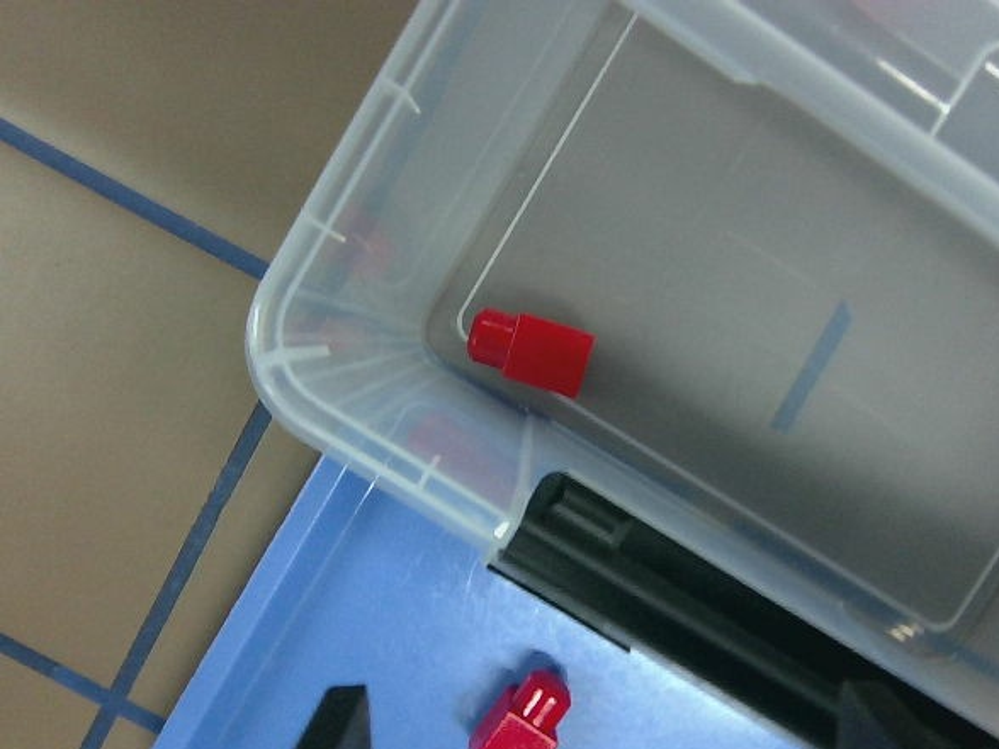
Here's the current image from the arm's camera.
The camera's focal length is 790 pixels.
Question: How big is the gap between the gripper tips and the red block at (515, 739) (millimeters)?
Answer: 256 millimeters.

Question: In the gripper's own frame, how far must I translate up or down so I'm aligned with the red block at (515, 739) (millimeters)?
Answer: 130 millimeters down.

